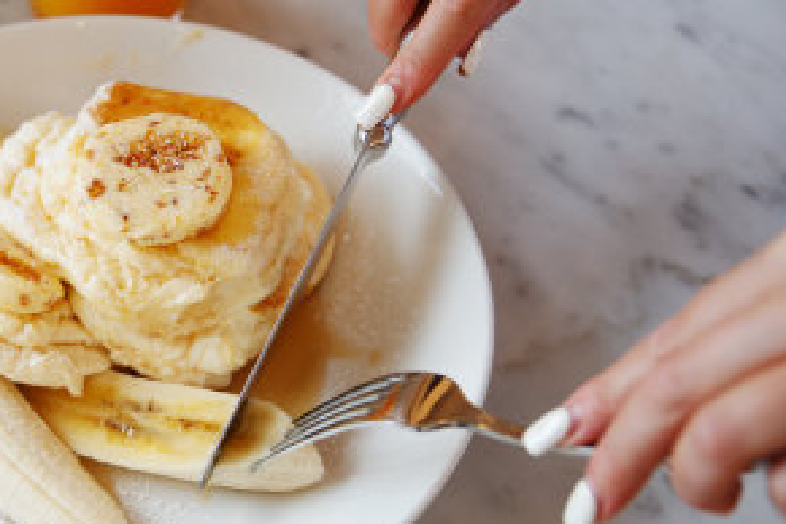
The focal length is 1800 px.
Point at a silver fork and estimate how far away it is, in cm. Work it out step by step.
Location: (401, 411)
Edge pixels: (295, 420), (590, 449)
Span in pixels = sqrt((590 - 295)^2 + (449 - 420)^2) = 296 px
Actual span: about 9.6 cm
Distance = focal length * actual span / span in pixels = 1800 * 9.6 / 296 = 58.4 cm
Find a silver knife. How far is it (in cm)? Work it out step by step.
Location: (303, 279)
Edge pixels: (201, 487), (387, 114)
Span in pixels = sqrt((387 - 201)^2 + (487 - 114)^2) = 417 px
Actual span: about 14.8 cm
Distance = focal length * actual span / span in pixels = 1800 * 14.8 / 417 = 63.9 cm
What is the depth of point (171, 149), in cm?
61.4
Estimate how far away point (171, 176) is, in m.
0.61
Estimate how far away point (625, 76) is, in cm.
75.7
